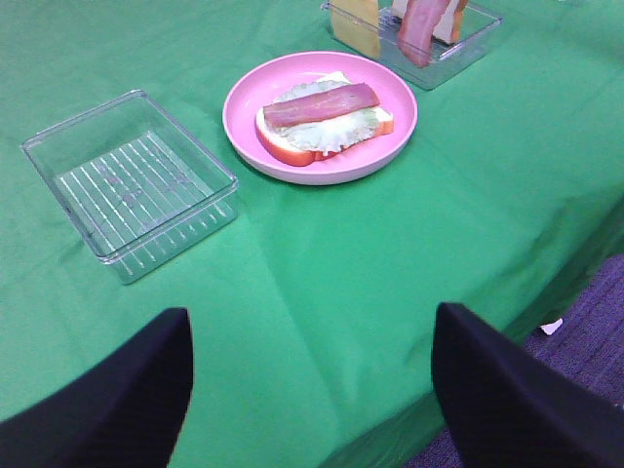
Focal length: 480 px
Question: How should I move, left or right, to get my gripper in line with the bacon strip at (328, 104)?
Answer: Right

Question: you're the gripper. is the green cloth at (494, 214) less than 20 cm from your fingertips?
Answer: No

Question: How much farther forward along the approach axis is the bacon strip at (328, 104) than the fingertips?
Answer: 42.6 cm

